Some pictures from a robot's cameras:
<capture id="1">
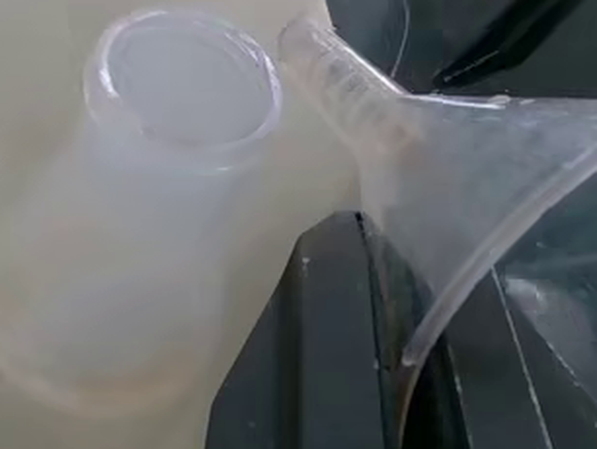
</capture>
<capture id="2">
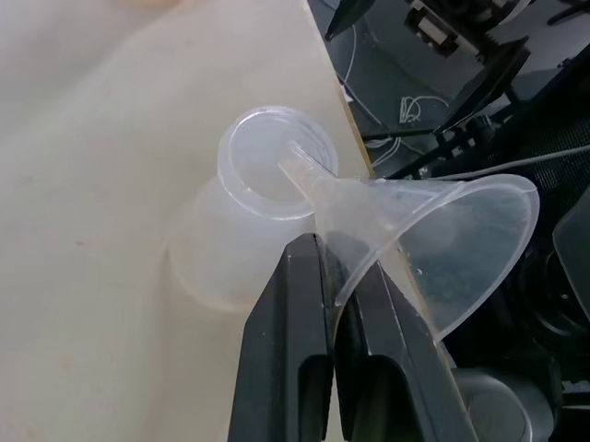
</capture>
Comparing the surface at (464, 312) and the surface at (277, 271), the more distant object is the surface at (464, 312).
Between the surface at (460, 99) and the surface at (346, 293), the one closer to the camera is the surface at (346, 293).
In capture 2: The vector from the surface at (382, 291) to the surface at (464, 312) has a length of six centimetres.
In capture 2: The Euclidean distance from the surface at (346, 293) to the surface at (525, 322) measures forty-six centimetres.
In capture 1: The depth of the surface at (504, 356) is seven centimetres.
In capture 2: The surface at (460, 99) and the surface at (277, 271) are twenty-three centimetres apart.
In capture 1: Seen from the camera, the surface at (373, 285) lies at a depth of seven centimetres.
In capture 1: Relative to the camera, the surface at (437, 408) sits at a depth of six centimetres.
